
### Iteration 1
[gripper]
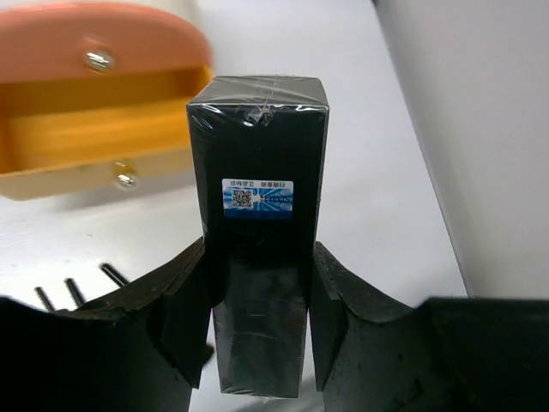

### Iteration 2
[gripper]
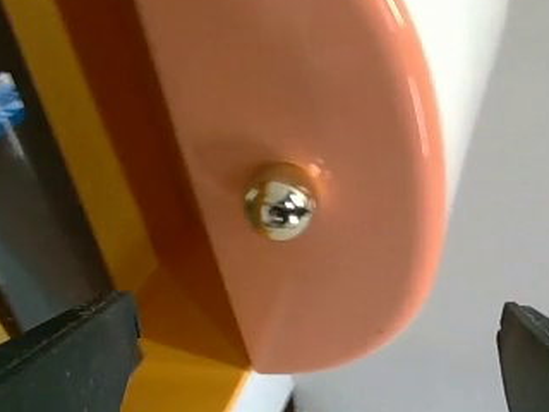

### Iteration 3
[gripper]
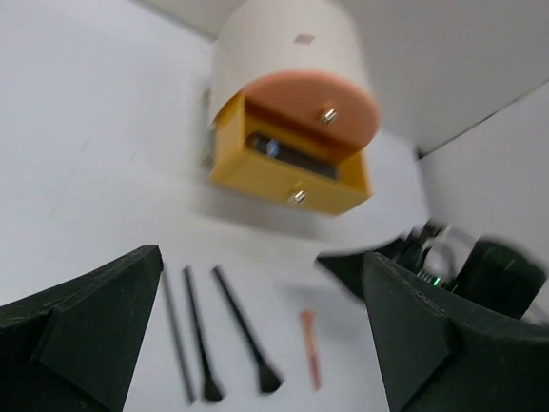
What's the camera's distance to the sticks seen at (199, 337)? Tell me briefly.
47.7 centimetres or so.
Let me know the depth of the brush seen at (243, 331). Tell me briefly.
51.6 centimetres, roughly.
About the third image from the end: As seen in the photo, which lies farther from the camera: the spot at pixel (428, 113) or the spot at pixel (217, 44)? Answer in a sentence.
The spot at pixel (428, 113) is deeper.
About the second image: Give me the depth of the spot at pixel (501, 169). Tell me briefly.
Somewhere near 50.8 centimetres.
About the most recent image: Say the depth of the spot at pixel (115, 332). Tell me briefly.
About 10.9 centimetres from the camera.
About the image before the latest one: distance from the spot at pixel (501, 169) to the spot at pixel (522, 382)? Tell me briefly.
Just about 40.8 centimetres.
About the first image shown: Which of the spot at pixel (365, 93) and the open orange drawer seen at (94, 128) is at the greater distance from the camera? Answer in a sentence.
My answer is the spot at pixel (365, 93).
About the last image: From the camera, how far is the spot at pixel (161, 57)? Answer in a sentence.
I'd estimate 63.5 centimetres.
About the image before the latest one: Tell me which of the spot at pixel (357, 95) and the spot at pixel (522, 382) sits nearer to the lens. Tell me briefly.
The spot at pixel (522, 382), I think.
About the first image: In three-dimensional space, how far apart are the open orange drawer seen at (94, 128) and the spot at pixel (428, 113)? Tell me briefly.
About 61.7 centimetres, straight-line.
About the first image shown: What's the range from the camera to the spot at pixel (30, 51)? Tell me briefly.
25.9 centimetres or so.
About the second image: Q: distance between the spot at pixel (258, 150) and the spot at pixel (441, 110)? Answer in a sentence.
They're about 5.4 centimetres apart.
